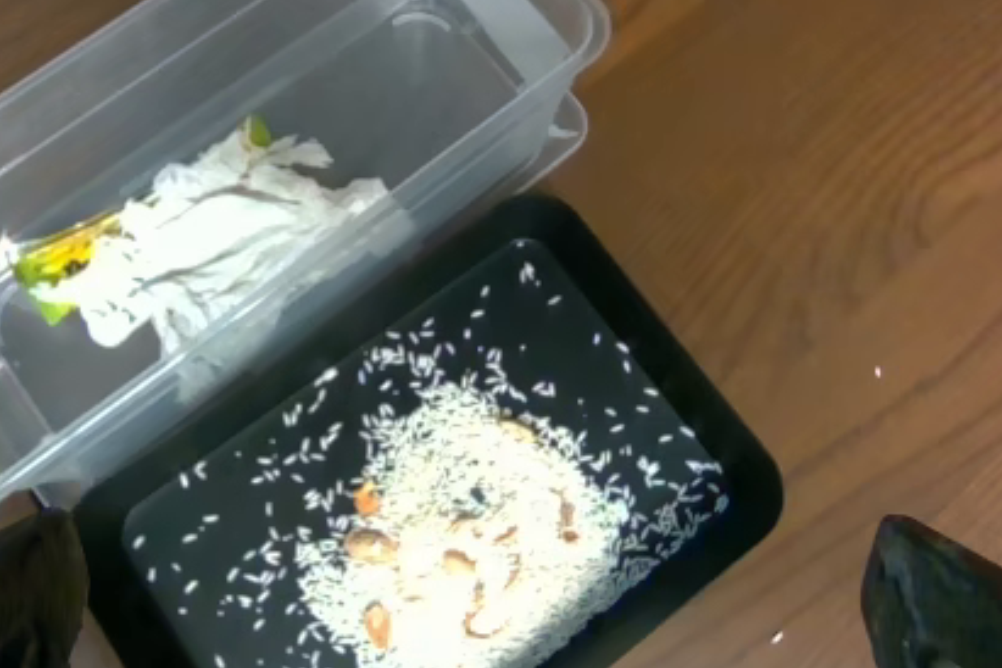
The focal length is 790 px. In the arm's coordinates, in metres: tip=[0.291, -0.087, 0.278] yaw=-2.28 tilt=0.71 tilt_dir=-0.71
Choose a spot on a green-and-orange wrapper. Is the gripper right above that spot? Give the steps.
Green-and-orange wrapper: at (57, 259)
Going straight down, the gripper lands at: (466, 540)
Offset right in the image ≈ -0.192 m
Offset up in the image ≈ 0.125 m
Image right, in the arm's axes = (cos(yaw), sin(yaw)) = (cos(-2.28), sin(-2.28)) = (-0.651, -0.759)
Image up, in the arm's axes = (-sin(yaw), cos(yaw)) = (0.759, -0.651)
Move = offset right × image right + offset up × image up = -0.192 × (-0.651, -0.759) + 0.125 × (0.759, -0.651) = (0.220, 0.064) m
New position = tip + move = (0.291, -0.087) + (0.220, 0.064) = (0.511, -0.023) m
Length of the move = √(0.220² + 0.064²) = 0.229 m
Lined up (within 0.02 m)? 0.229 ≥ 0.02, so no
